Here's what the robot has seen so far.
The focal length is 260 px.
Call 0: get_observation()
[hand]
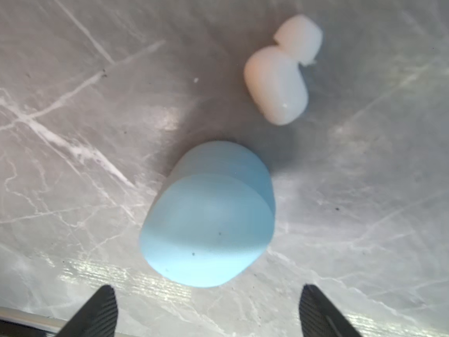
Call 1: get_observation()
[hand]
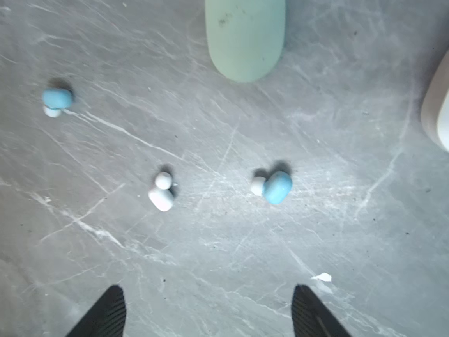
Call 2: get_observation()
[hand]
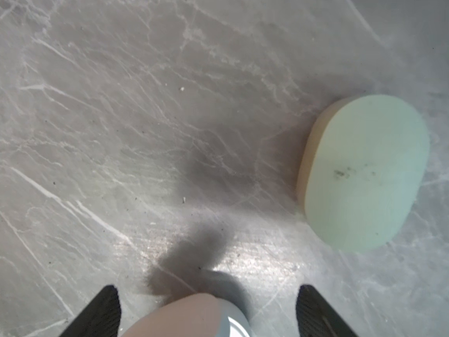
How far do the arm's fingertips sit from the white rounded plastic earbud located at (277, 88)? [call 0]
Approx. 7.2 cm.
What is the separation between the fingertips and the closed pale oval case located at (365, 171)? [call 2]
Approx. 7.4 cm.
